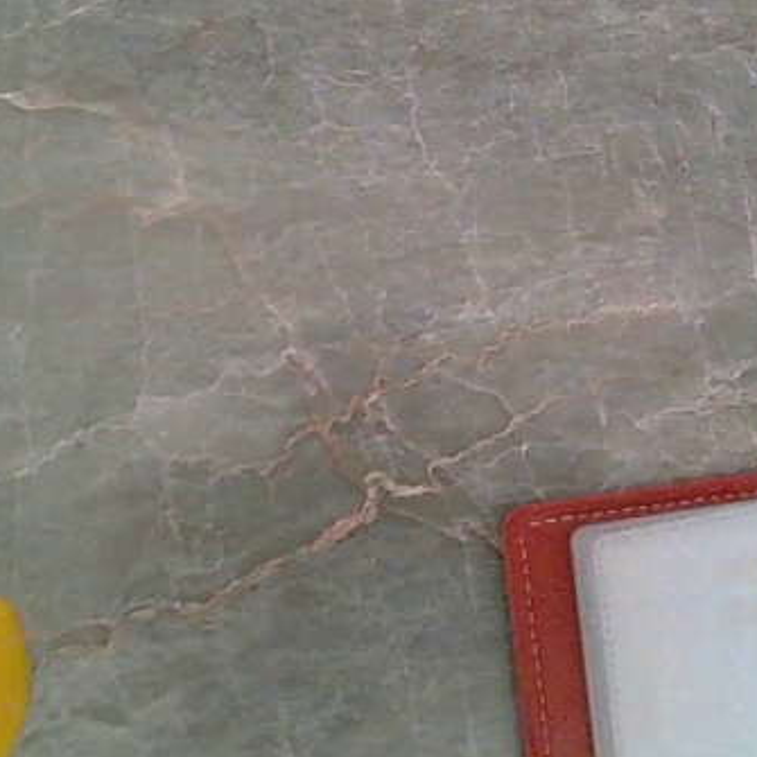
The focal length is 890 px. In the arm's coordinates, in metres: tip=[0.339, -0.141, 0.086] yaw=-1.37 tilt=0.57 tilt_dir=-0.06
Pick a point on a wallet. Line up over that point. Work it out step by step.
Wallet: at (708, 620)
Spot straight below the gripper: (400, 513)
Offset right in the picture ~ 0.057 m
Offset up in the picture ~ -0.021 m
Picture right, in the arm's axes = (cos(yaw), sin(yaw)) = (cos(-1.37), sin(-1.37)) = (0.199, -0.980)
Picture up, in the arm's axes = (-sin(yaw), cos(yaw)) = (0.980, 0.199)
Move = offset right * picture right + offset up * picture up = 0.057 * (0.199, -0.980) + (-0.021) * (0.980, 0.199) = (-0.009, -0.060) m
Target = tip + move = (0.339, -0.141) + (-0.009, -0.060) = (0.330, -0.201) m
Distance to move = sqrt((-0.009)**2 + (-0.060)**2) = 0.061 m
Lined up before the move (within 0.02 m)? 0.061 >= 0.02, so no
